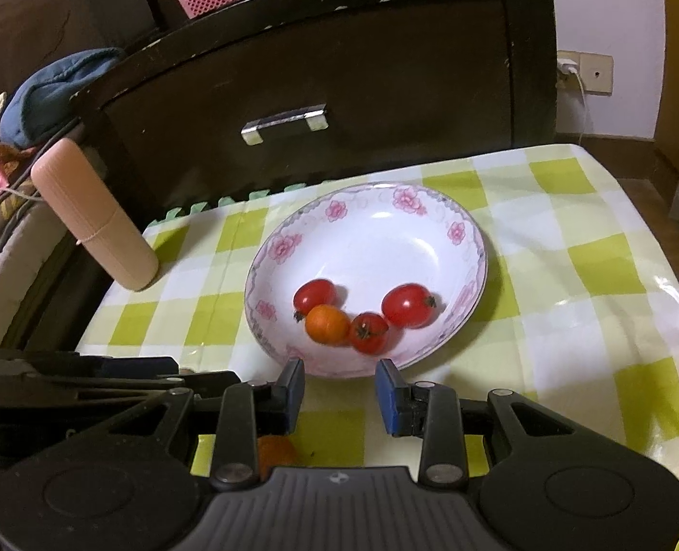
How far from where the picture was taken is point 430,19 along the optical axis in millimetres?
243

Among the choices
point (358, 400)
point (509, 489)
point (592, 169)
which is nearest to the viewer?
point (509, 489)

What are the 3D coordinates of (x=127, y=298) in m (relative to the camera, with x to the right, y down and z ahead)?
(-0.245, 0.025, 0.364)

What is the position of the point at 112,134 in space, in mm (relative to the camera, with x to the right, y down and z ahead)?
(-291, -184, 367)

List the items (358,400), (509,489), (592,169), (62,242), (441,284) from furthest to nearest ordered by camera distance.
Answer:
1. (62,242)
2. (592,169)
3. (441,284)
4. (358,400)
5. (509,489)

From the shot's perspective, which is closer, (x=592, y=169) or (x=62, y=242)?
(x=592, y=169)

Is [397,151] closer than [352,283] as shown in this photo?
No

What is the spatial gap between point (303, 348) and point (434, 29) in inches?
11.29

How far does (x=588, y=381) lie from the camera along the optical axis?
0.180 metres

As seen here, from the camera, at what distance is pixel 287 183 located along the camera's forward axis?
404mm

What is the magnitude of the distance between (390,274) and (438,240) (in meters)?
0.048

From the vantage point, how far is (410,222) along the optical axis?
299 millimetres

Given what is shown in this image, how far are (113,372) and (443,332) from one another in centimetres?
19.6

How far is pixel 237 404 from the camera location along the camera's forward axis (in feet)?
0.267

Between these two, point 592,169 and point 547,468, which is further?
point 592,169

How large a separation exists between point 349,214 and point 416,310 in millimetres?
129

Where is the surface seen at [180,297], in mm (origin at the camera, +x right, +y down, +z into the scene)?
(-163, 22, 342)

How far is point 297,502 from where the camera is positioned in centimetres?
4.8

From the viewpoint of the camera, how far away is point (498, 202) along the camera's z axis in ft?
0.958

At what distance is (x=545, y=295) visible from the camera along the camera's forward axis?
0.752 ft

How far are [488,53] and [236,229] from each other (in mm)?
314

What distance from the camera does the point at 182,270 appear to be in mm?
367

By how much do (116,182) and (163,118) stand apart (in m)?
0.151
